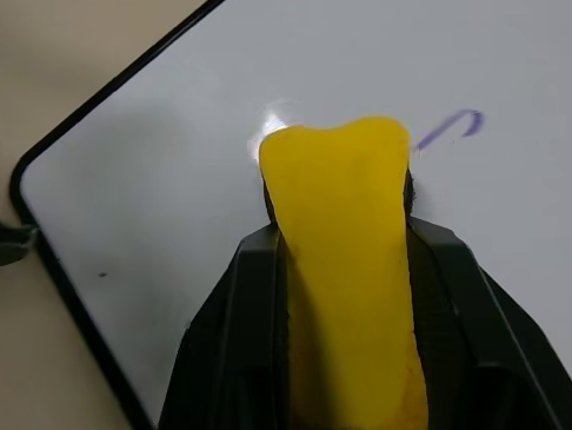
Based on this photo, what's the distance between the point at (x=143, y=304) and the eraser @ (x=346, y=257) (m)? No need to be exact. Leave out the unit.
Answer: 0.06
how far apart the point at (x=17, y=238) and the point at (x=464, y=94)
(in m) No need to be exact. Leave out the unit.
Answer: 0.11
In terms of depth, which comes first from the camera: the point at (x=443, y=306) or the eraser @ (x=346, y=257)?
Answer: point at (x=443, y=306)
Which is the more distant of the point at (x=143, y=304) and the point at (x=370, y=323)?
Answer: point at (x=143, y=304)
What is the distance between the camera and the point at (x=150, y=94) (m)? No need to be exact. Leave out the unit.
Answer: 0.14
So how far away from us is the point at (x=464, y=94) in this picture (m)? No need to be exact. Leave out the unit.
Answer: 0.12
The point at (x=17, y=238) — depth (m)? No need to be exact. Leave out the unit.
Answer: 0.09
